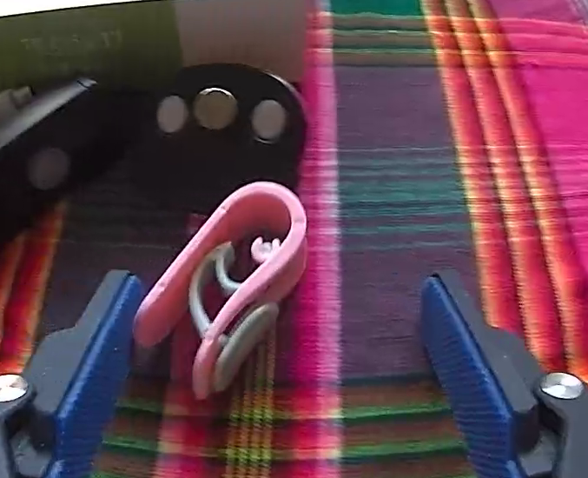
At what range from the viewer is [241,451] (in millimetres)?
110

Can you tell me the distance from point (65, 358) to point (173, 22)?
0.101 metres

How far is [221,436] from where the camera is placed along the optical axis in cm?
11.2

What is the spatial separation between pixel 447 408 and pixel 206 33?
4.71 inches

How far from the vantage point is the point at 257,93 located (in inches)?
5.30

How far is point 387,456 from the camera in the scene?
109mm

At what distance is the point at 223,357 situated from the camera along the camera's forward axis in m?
0.111

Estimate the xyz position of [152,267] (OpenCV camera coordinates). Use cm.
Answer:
(-3.6, 0.8, 13.3)

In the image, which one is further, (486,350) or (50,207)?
(50,207)

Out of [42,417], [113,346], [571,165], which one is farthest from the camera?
[571,165]

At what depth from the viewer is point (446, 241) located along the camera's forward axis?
137 millimetres

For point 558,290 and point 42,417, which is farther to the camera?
point 558,290

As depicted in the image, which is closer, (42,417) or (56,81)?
(42,417)

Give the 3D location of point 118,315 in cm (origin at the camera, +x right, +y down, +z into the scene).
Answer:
(-3.4, 1.6, 10.0)

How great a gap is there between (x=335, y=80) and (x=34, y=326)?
0.382ft

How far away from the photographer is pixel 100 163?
0.478ft

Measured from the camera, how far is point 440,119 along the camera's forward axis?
158 millimetres

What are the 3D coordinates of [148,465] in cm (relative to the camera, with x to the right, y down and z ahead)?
(-3.1, 5.1, 10.8)

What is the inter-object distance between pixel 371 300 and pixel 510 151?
6.5cm

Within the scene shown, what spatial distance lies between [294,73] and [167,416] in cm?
10.9

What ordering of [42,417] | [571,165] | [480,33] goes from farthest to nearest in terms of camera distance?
[480,33]
[571,165]
[42,417]

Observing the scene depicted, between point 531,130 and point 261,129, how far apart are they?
8.7 cm

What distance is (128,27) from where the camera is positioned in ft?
0.462
